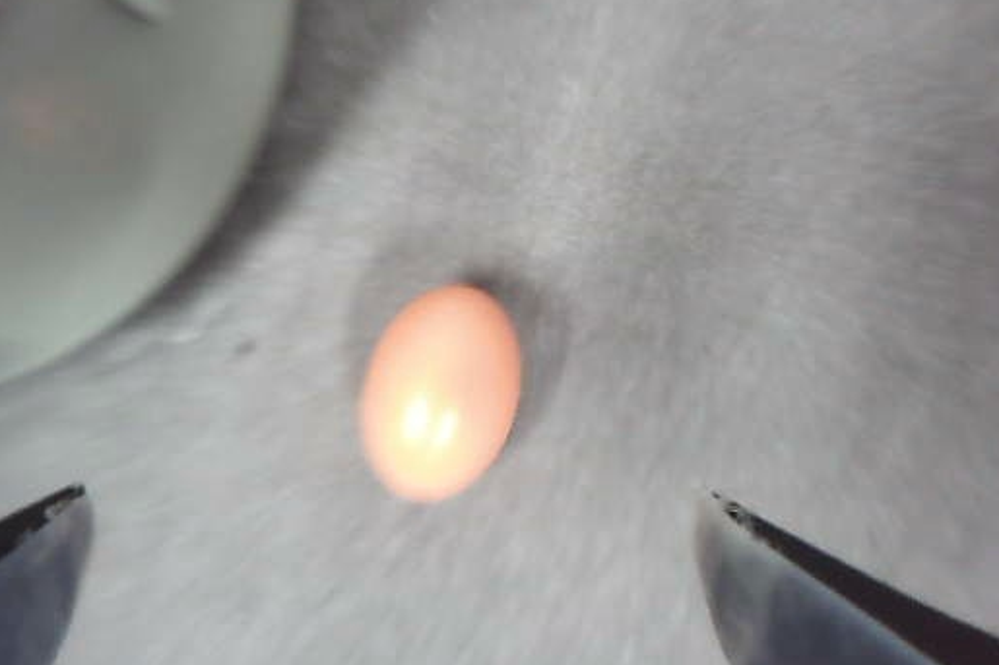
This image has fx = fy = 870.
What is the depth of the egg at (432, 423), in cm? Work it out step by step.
Physical span ≈ 6.1 cm
Edges: (414, 498), (467, 286)
Span in the image = √((467 − 414)² + (498 − 286)²) = 219 px
Depth = focal length × physical span ÷ span in the image = 870 × 6.1 ÷ 219 = 24.2 cm
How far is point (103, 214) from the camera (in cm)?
21.7
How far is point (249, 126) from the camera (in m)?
0.251
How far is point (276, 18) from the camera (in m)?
0.245
